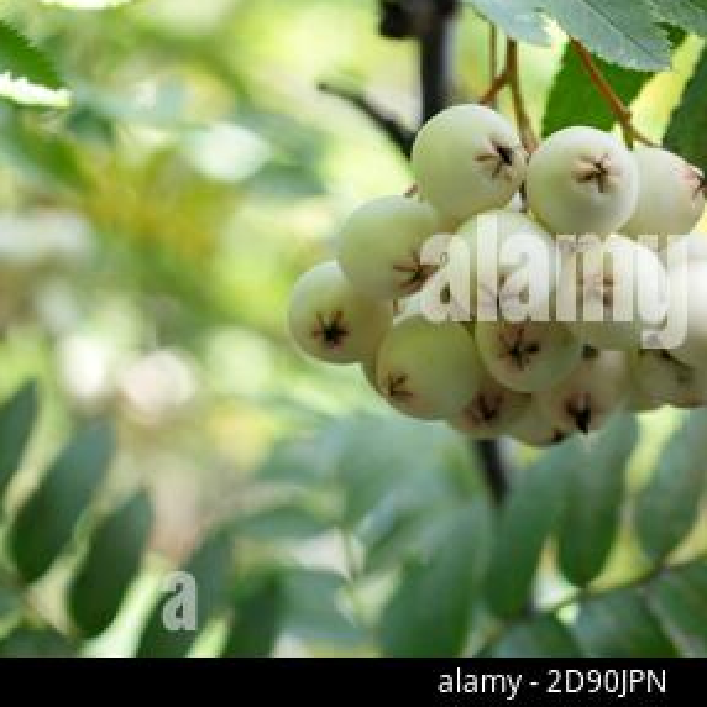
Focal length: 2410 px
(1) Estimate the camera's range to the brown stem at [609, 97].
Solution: That's 0.208 metres.
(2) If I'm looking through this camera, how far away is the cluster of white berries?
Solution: Its depth is about 0.194 metres.
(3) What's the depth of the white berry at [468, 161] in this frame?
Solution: That's 0.193 metres.
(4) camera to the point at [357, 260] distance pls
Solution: 0.197 metres.
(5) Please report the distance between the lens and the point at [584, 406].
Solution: 0.210 metres from the camera.
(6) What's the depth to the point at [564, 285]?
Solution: It's about 0.193 metres away.
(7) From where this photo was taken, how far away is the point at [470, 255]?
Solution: Approximately 0.191 metres.
